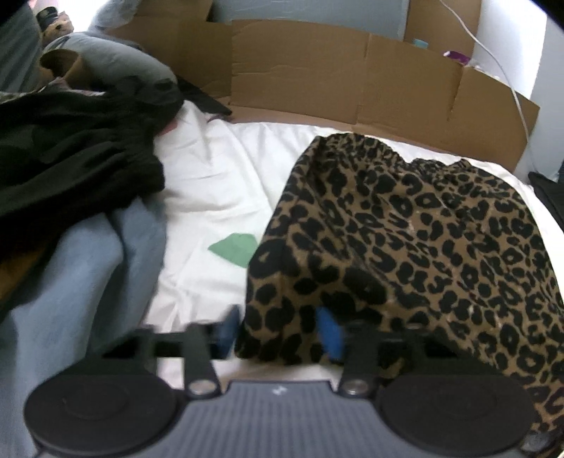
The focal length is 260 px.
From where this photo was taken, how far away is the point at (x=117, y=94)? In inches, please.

The point at (x=117, y=94) lies at roughly 10.0 inches from the camera.

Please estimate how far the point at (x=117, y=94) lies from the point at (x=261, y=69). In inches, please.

A straight line from the point at (x=117, y=94) to the point at (x=261, y=69) would be 13.5 inches long.

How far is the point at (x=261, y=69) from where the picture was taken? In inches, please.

From the lens, the point at (x=261, y=69) is about 18.8 inches away.

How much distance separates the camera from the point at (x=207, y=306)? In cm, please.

In this image, the depth of the point at (x=207, y=306) is roughly 17.4 centimetres.

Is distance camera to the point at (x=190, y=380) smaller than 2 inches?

no

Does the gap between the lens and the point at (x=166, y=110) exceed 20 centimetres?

yes

